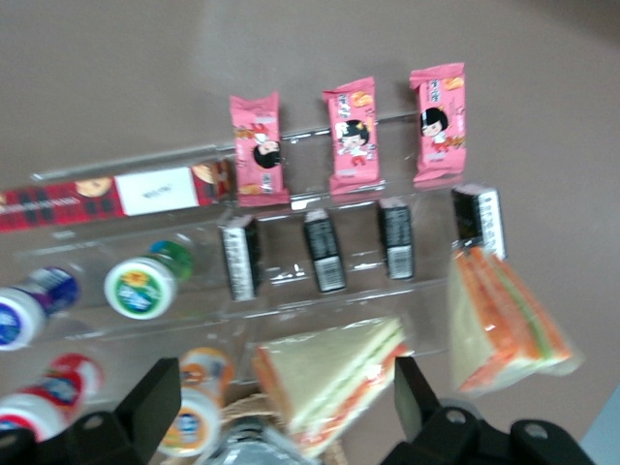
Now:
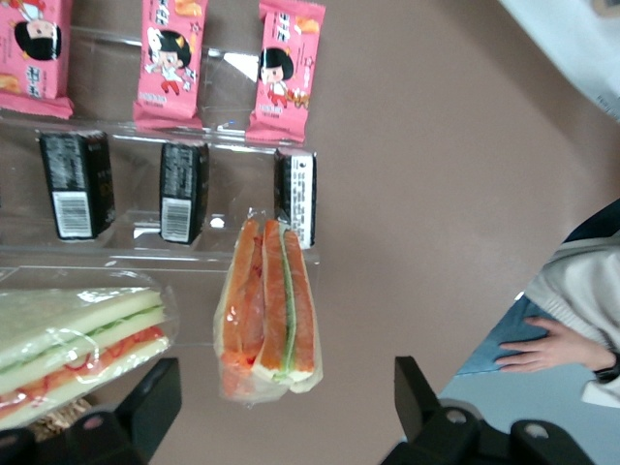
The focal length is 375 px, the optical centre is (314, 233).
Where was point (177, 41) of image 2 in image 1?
[358, 126]
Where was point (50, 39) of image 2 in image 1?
[275, 151]
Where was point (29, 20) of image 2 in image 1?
[260, 144]
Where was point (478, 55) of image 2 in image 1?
[602, 47]
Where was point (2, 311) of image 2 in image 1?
[315, 348]
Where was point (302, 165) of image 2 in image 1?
[488, 199]
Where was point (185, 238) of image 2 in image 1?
[408, 274]
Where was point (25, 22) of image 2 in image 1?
[258, 146]
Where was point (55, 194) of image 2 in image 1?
[317, 262]
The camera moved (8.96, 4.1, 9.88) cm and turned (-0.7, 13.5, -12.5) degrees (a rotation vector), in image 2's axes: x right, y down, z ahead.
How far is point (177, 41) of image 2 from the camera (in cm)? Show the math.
Match in image 1: (358, 126)
Lens distortion: small
Corrected for the turn = (358, 126) rotated by (0.7, -13.5, 12.5) degrees = (293, 124)
Disparity in x = 293 - 177 = 116 px
Pixels from centre = 293 - 314 = -21 px
Depth = (focal length · move right - pixels from centre · move ahead) / disparity = (375 · 8.96 - (-21) · 9.88) / 116 = (3360 - (-207.48)) / 116 = 3567.48 / 116 = 30.8 cm
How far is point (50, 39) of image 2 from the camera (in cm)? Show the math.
Match in image 1: (275, 151)
Lens distortion: small
Corrected for the turn = (275, 151) rotated by (0.7, -13.5, 12.5) degrees = (203, 125)
Disparity in x = 203 - 50 = 153 px
Pixels from centre = 203 - 314 = -111 px
Depth = (focal length · move right - pixels from centre · move ahead) / disparity = (375 · 8.96 - (-111) · 9.88) / 153 = (3360 - (-1096.68)) / 153 = 4456.68 / 153 = 29.1 cm
